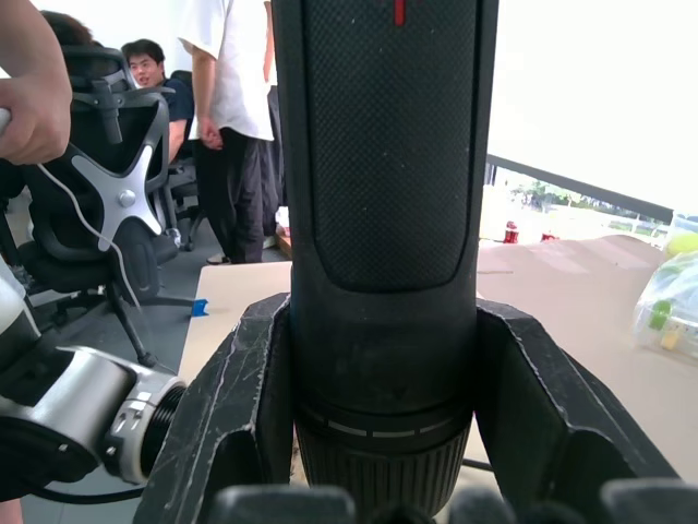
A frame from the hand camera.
**Question:** I want to know how far the surface at 606,245 is from the camera. Reply in plain English.
**Answer:** I'd say 792 mm.

**Question:** How much greater is the camera distance to the surface at 642,308 than to the textured barrel near 384,141? Reply in plain English.
**Answer:** It's 447 mm deeper.

**Question:** How far is the surface at 446,202 from me, looking through this camera? Reply in plain English.
**Answer:** It's about 64 mm away.

**Question:** Quick one: depth of the surface at 509,345? Reply in plain English.
**Answer:** Roughly 72 mm.

**Question:** Estimate the distance from the camera to the surface at 328,207. Reply in plain English.
**Answer:** Somewhere near 64 mm.

